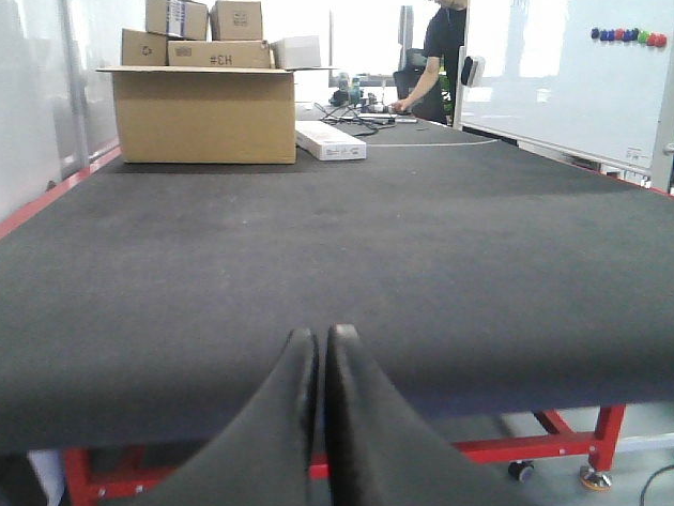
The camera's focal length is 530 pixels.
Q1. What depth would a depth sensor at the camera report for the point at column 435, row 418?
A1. Approximately 54.9 centimeters.

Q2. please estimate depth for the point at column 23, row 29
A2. Approximately 109.2 centimeters.

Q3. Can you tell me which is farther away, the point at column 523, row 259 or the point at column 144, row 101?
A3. The point at column 144, row 101.

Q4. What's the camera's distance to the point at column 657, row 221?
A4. Approximately 95.2 centimeters.

